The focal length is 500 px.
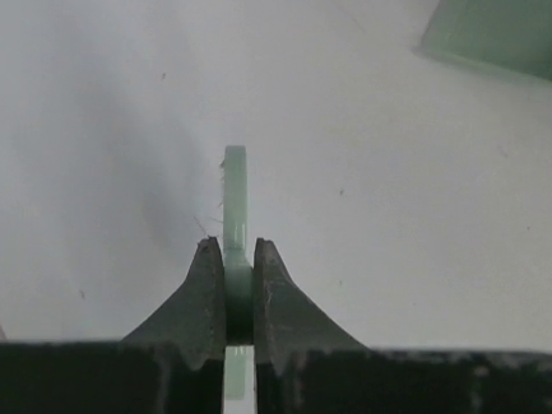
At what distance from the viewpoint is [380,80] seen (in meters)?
0.375

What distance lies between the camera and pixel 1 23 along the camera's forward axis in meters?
0.460

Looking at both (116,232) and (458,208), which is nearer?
(458,208)

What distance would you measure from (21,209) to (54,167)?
0.057 metres

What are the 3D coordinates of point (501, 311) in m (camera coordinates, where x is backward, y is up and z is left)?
(-0.370, -0.074, -0.159)

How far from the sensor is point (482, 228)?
0.368m

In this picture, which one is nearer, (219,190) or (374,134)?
(374,134)

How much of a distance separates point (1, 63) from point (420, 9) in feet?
1.260

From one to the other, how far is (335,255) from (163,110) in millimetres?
189

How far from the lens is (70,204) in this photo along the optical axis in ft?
1.503

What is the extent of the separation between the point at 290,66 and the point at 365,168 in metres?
0.099

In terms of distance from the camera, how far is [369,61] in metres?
0.376

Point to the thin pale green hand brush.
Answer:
(236, 201)

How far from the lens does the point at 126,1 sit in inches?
16.69

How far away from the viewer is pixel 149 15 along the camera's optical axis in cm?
42.0

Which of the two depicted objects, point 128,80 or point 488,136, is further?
point 128,80

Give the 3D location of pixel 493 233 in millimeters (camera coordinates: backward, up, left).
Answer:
(-366, -18, -154)

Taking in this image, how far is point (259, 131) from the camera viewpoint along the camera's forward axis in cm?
40.4
